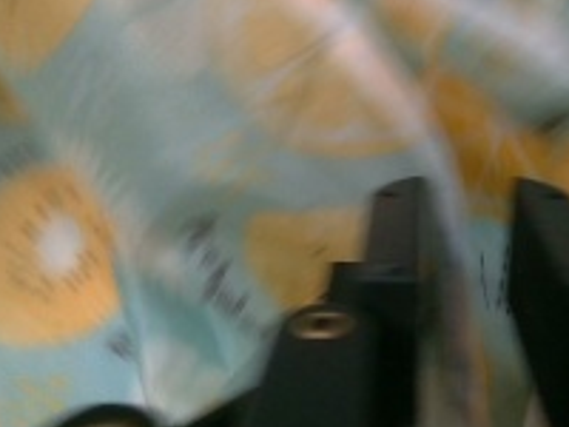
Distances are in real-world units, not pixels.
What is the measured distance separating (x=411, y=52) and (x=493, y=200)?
42mm

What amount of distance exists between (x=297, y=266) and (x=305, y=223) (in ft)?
0.035

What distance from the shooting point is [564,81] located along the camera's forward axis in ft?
0.442

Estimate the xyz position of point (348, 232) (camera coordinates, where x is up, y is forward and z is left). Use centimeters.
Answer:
(-0.4, 13.1, -1.4)

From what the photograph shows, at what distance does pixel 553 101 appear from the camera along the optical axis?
0.136 m

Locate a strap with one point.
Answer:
(470,311)

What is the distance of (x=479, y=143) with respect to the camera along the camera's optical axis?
137 millimetres

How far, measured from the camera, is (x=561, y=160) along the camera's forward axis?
0.446 ft

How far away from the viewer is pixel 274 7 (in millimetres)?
149

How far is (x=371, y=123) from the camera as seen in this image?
0.440 ft

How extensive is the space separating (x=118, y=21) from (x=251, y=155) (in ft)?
0.150

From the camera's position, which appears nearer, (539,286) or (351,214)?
(539,286)

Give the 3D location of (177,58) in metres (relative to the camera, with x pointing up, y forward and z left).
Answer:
(0.037, 0.155, 0.025)

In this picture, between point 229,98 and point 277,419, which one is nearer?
point 277,419

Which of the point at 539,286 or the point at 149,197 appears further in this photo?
the point at 149,197

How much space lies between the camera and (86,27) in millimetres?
155

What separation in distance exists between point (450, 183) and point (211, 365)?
5.9 centimetres

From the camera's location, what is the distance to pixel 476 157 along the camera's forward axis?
0.439 feet
